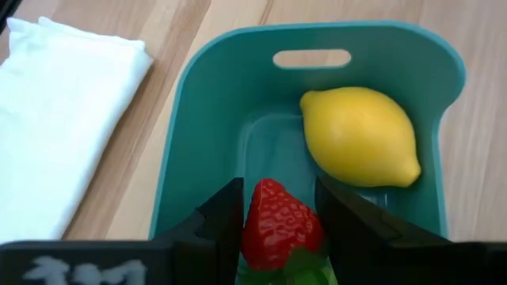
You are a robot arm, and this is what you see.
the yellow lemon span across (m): 0.044
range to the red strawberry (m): 0.087
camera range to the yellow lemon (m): 0.103
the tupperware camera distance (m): 0.115
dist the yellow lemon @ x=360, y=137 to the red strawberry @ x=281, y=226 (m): 0.048
